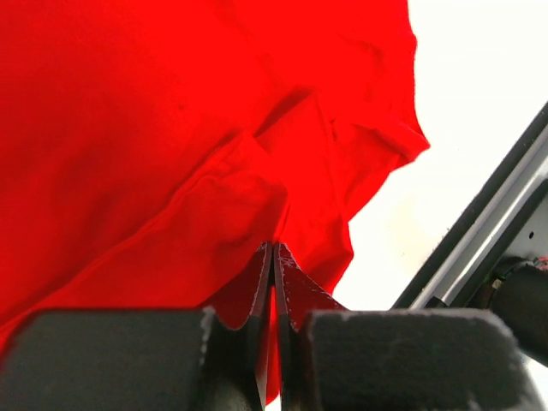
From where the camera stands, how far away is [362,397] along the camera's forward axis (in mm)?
29

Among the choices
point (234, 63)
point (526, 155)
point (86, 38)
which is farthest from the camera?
point (526, 155)

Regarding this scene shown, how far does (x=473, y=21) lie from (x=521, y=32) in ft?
0.148

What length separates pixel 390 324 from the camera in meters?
0.033

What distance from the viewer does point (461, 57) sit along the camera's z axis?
203 millimetres

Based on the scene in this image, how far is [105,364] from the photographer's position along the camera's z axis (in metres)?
0.031

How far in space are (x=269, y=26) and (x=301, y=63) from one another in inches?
0.88

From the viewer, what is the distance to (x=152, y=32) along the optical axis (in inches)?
5.22

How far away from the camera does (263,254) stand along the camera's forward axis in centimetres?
12.4

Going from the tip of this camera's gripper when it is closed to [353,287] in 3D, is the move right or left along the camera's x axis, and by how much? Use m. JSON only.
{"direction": "right", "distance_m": 0.051}

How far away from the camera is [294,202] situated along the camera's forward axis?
17.3 cm

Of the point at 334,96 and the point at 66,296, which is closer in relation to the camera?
the point at 66,296

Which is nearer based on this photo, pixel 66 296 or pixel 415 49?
pixel 66 296

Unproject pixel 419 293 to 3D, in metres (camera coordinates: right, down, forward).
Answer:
(0.107, 0.061, 0.249)

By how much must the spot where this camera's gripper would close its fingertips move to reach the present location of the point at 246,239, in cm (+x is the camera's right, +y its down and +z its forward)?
(-1.3, -0.3, 1.9)

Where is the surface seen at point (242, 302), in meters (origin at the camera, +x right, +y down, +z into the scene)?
(-0.008, 0.022, 0.081)

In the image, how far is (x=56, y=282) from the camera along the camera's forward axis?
0.471ft

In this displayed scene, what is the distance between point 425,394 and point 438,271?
0.822 ft

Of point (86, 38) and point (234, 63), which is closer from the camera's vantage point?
point (86, 38)

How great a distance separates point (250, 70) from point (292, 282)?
10.4cm

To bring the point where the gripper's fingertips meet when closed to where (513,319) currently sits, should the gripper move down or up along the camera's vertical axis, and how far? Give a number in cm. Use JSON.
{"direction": "down", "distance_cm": 6.0}

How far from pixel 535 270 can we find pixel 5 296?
0.325 metres

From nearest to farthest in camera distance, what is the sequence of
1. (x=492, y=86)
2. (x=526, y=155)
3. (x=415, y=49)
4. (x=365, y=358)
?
(x=365, y=358) < (x=415, y=49) < (x=492, y=86) < (x=526, y=155)

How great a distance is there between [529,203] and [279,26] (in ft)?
0.786

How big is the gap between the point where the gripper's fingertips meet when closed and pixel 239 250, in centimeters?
2.6

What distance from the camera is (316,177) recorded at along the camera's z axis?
172mm

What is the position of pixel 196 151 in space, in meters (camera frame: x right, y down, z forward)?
(-0.036, -0.027, 0.154)
